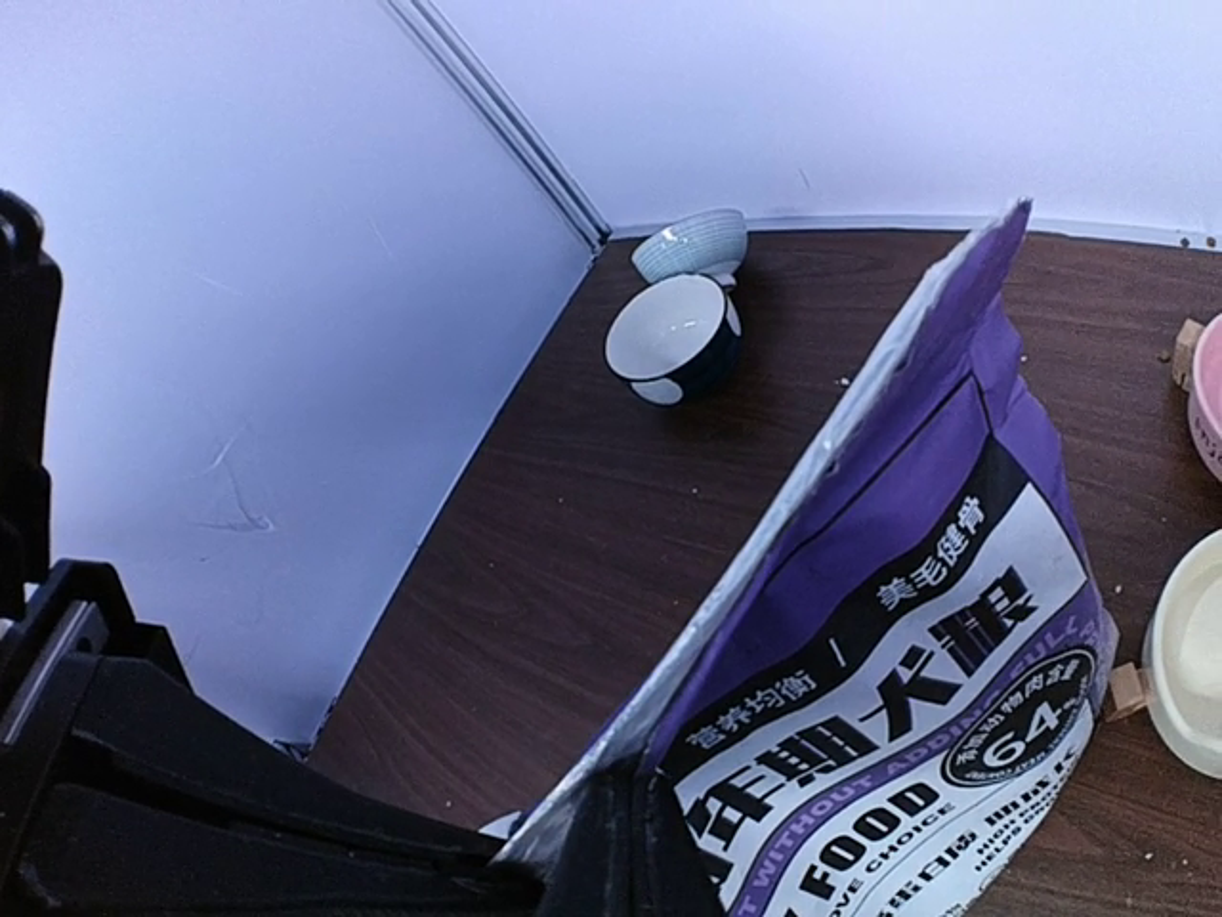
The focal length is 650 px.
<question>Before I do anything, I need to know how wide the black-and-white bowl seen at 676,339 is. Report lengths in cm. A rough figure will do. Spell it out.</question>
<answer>Eleven centimetres</answer>
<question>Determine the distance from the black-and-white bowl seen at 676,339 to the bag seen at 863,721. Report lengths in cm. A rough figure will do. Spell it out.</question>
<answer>Forty centimetres</answer>
